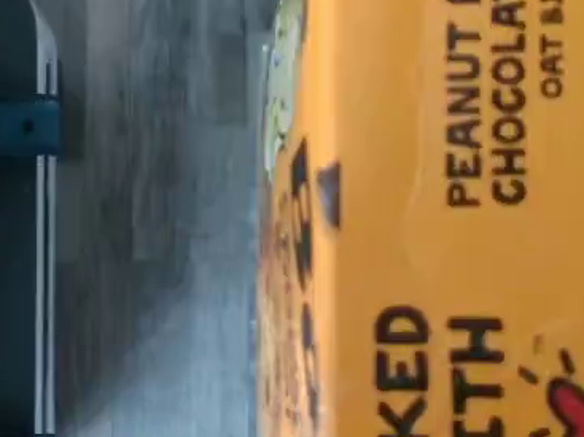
depth reading for point <43, 367>: 0.699 m
larger camera distance point <5, 288> or point <220, 404>: point <220, 404>
lens-to-point <182, 56> distance: 1.017 m
camera depth of point <196, 208>: 1.015 m
point <96, 366> distance from viewpoint: 1.001 m
point <250, 72> depth estimate: 1.023 m
point <5, 288> distance from point <182, 56>: 0.415 m
point <196, 208> → point <96, 366> length: 0.194 m
